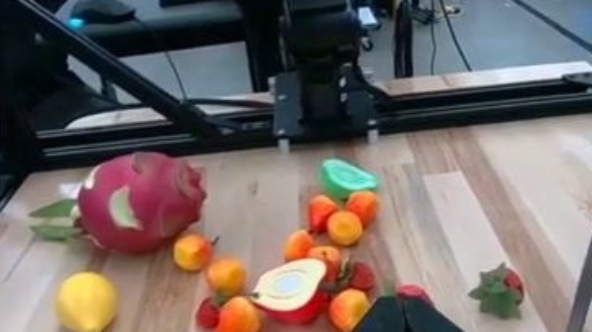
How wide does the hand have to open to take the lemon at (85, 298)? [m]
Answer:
0.044
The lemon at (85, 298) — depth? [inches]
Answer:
15.4
